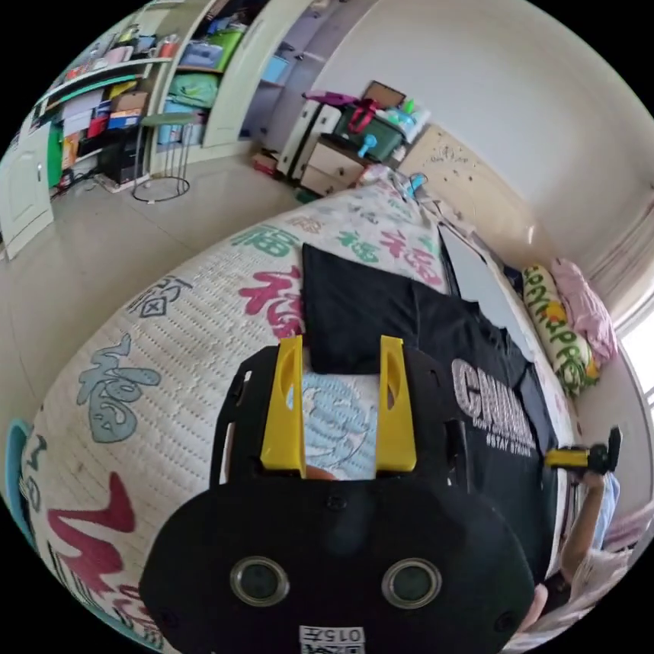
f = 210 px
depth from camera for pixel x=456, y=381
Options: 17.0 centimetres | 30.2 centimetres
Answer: 30.2 centimetres
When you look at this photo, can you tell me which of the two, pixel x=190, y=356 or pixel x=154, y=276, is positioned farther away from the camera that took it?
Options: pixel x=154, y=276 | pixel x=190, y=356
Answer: pixel x=154, y=276
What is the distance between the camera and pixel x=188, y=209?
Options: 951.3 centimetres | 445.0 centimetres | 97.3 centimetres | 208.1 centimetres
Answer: 97.3 centimetres
